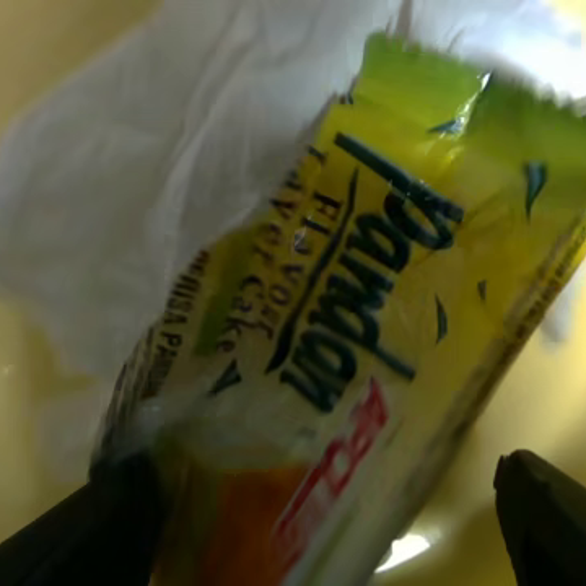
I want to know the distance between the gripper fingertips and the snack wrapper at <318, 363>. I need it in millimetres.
30 mm

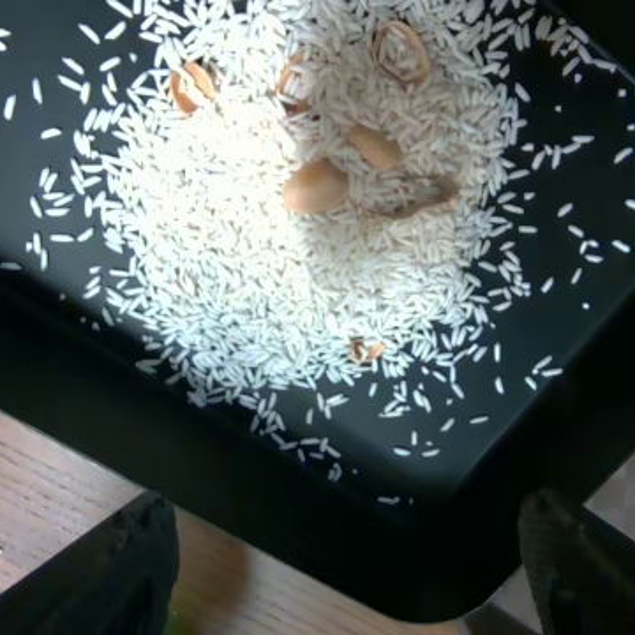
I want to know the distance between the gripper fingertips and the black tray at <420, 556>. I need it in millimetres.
127 mm

